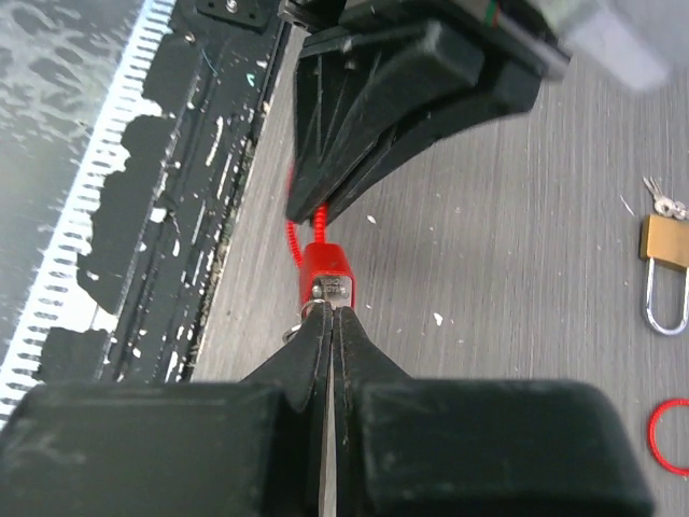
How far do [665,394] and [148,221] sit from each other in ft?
1.590

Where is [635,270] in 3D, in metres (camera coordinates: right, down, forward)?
(0.290, 0.007, 0.408)

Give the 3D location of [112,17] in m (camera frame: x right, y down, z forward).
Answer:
(-0.212, -0.230, 0.391)

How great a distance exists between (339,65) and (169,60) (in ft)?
0.929

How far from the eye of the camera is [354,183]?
192 millimetres

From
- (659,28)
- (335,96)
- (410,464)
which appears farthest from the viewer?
(335,96)

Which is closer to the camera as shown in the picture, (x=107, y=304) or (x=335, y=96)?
(x=335, y=96)

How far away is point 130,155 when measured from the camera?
363mm

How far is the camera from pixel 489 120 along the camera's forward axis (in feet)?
0.508

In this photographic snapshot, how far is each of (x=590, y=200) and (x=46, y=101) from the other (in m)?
0.515

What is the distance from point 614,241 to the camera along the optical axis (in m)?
0.413

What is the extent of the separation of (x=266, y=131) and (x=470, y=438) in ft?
1.276

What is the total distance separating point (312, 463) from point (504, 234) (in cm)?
37.6

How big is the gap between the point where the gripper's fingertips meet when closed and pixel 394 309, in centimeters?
22.3

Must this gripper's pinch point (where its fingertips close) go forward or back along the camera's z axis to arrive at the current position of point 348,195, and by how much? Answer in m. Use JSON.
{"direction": "forward", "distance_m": 0.048}

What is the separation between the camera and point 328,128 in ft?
0.627

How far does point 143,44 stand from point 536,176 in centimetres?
39.7

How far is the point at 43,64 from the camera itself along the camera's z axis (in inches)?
14.59

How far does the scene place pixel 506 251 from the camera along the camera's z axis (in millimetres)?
394

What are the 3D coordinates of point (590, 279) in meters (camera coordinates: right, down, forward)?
(0.240, 0.015, 0.399)

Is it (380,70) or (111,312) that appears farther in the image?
(111,312)

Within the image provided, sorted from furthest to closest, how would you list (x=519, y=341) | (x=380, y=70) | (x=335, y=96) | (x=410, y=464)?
(x=519, y=341) > (x=335, y=96) > (x=380, y=70) > (x=410, y=464)

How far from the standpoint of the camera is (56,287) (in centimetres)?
33.0

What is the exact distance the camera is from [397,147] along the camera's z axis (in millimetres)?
175

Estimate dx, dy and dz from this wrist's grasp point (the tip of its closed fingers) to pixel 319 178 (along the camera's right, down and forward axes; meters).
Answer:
(-0.007, -0.056, 0.041)

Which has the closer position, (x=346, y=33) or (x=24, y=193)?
(x=346, y=33)

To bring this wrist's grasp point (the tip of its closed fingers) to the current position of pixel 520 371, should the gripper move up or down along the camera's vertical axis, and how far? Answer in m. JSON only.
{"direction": "down", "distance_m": 0.076}
